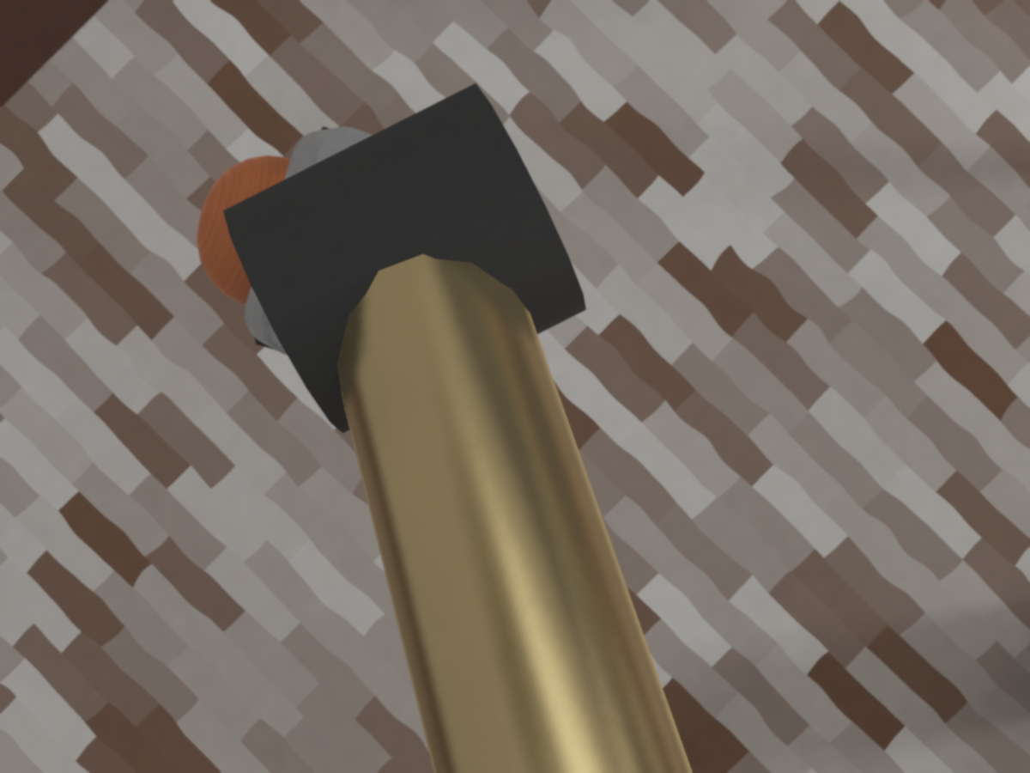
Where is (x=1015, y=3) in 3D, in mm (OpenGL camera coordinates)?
(310, 236, -866)

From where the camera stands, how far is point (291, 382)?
859 millimetres

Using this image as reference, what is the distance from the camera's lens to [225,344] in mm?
860

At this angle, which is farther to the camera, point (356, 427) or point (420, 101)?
point (420, 101)

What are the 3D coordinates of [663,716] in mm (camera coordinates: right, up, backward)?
(37, -83, -353)

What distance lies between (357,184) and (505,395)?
0.085 meters

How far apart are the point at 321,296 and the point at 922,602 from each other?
556mm

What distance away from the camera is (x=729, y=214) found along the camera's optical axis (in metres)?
0.862

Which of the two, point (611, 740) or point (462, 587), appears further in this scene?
point (462, 587)

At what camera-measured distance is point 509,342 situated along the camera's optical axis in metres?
0.408

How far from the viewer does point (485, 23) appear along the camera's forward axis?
86.6 cm

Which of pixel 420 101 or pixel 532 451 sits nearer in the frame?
pixel 532 451

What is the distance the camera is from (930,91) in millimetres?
864

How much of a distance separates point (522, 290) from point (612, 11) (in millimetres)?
485

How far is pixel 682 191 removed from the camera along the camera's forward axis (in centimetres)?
86.3

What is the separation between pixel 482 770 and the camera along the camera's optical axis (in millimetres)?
337

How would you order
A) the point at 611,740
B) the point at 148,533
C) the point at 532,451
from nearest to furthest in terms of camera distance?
1. the point at 611,740
2. the point at 532,451
3. the point at 148,533

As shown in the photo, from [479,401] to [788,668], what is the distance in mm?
525

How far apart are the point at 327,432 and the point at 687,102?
0.300 m

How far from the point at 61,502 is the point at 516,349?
1.756ft

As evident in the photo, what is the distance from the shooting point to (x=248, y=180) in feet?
2.048

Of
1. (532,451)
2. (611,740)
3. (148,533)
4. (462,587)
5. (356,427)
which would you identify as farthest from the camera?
(148,533)

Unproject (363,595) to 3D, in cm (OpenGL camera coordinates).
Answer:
(-9.3, -12.8, -85.5)
